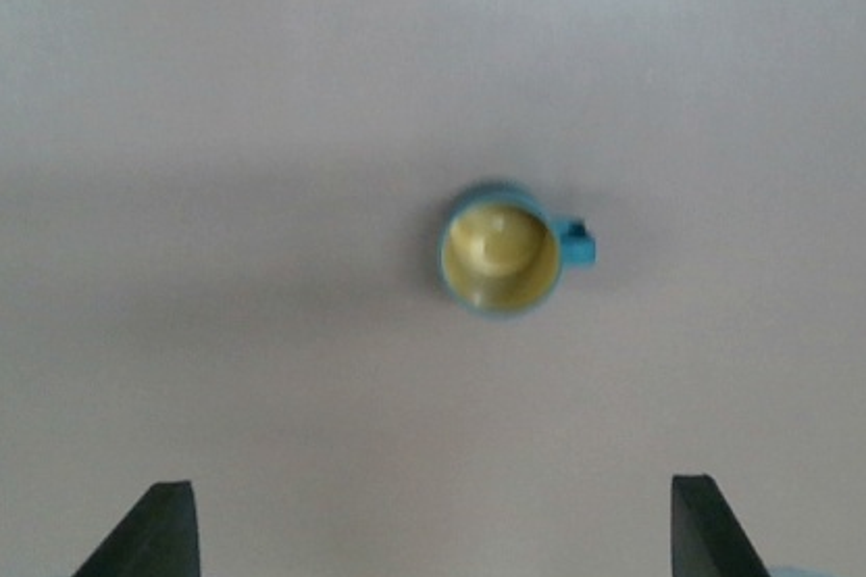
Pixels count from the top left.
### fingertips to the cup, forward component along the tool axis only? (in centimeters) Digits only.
44.4

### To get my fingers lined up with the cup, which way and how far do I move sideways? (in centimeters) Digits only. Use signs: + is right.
+2.7

